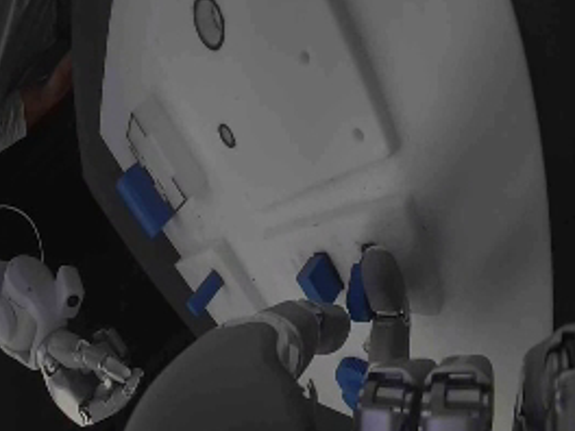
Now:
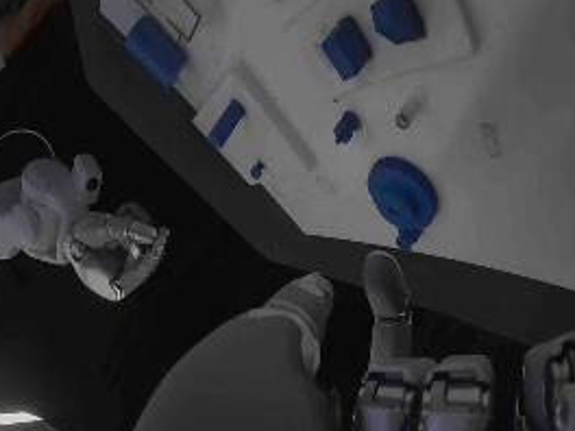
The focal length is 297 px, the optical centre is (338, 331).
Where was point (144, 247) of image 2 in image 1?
[116, 383]
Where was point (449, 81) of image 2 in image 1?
[415, 322]
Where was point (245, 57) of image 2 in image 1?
[227, 238]
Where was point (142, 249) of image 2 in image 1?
[114, 384]
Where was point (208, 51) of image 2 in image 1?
[194, 218]
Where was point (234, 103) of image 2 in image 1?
[214, 273]
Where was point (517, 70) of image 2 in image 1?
[478, 327]
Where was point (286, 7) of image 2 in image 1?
[268, 216]
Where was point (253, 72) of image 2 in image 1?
[234, 253]
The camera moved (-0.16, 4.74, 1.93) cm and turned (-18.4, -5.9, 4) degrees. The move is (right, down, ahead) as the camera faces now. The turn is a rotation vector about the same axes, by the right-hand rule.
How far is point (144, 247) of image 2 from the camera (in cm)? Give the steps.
Same point in image 1: (116, 383)
Lens distortion: too large to triangulate
Depth: about 30.3 cm
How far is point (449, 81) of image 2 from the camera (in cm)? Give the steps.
Same point in image 1: (415, 322)
Lens distortion: too large to triangulate
Depth: about 13.0 cm
